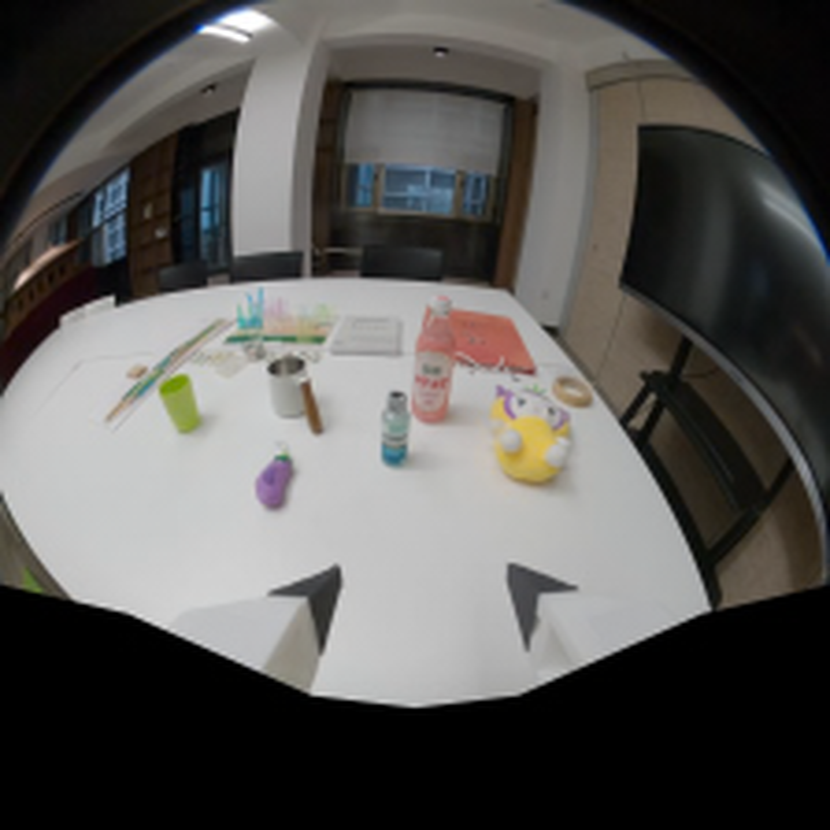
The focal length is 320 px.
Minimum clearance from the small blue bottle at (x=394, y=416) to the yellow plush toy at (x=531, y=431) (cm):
12.2
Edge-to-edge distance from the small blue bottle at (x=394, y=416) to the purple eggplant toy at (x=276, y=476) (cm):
13.6
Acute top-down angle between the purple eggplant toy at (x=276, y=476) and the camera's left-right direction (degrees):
89
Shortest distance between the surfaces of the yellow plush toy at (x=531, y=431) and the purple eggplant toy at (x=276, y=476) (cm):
29.4
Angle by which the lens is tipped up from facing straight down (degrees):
53
